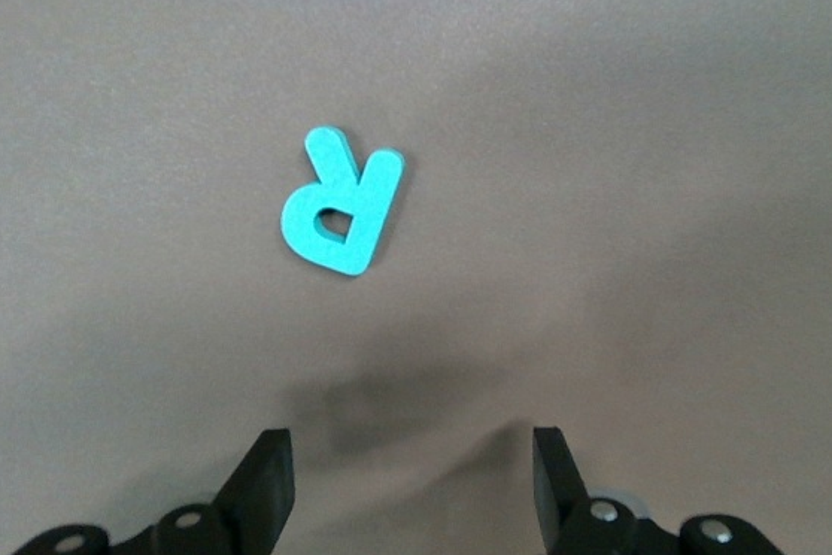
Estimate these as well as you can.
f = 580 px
what is distance of the blue letter to the camera
I need it in centimeters. -> I'd estimate 14.8 cm.
Relative to the gripper, how far over to the left or right is the blue letter in centimeters? -> Around 1.2 cm to the left.
in the cam frame, jaws up or down toward the blue letter -> Nudge it up.
